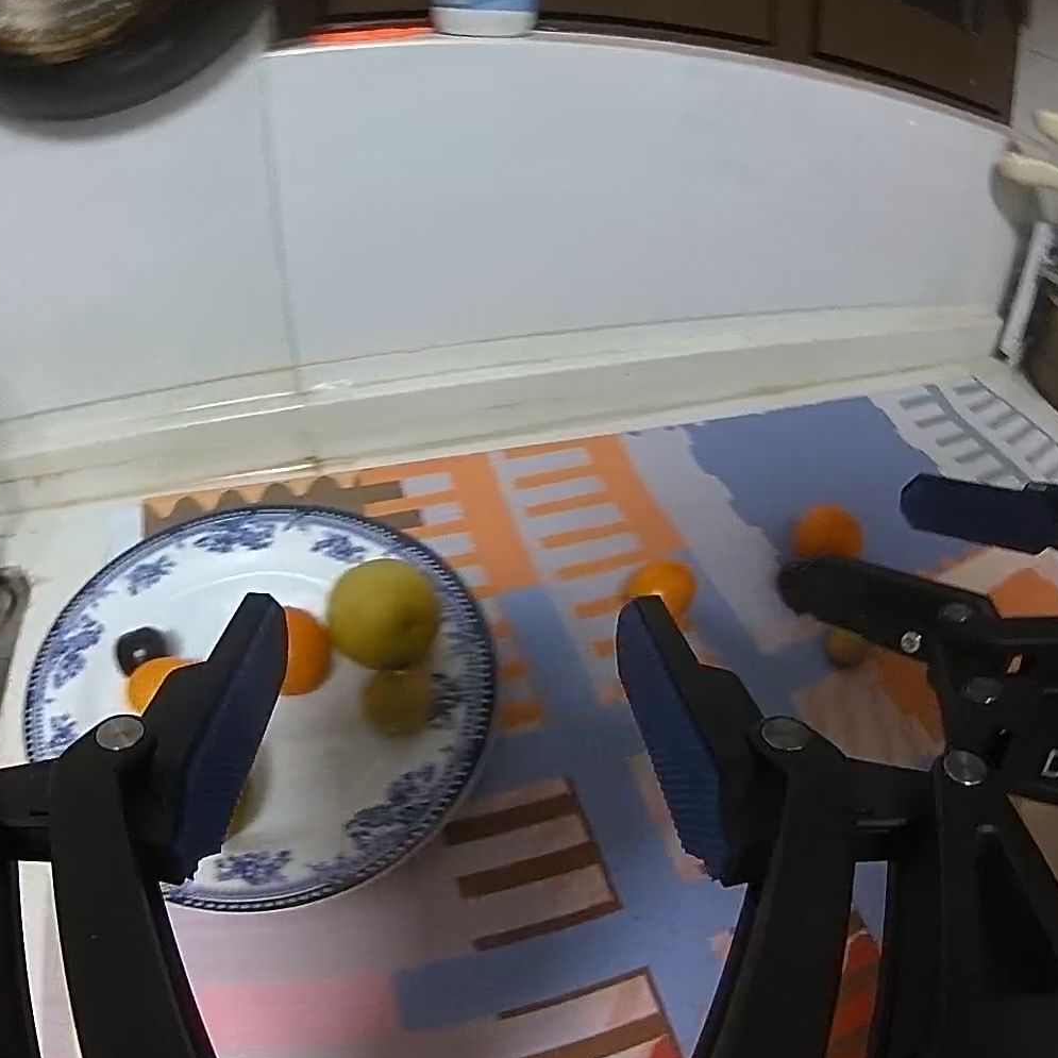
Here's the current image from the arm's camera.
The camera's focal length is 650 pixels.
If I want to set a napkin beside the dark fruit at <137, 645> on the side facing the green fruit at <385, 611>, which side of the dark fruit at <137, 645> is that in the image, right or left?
right
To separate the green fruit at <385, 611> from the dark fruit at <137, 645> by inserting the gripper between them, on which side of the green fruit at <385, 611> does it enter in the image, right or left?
left
